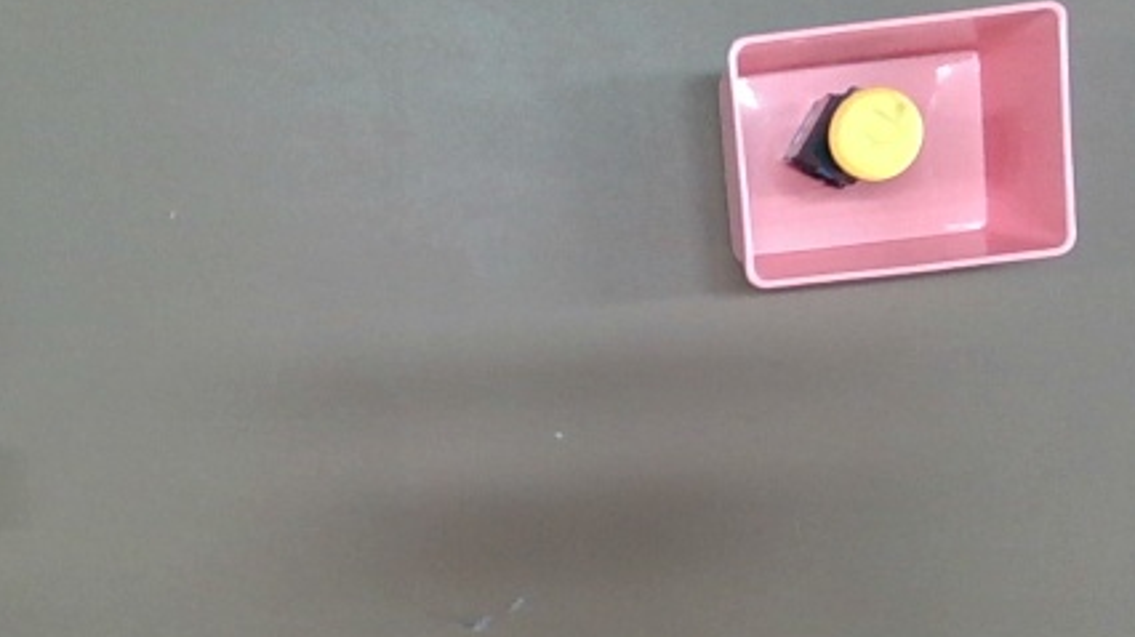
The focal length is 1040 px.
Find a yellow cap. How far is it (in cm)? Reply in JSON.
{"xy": [877, 121], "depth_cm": 43.7}
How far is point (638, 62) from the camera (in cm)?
51.4
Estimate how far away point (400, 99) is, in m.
0.520
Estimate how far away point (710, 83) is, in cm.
51.5
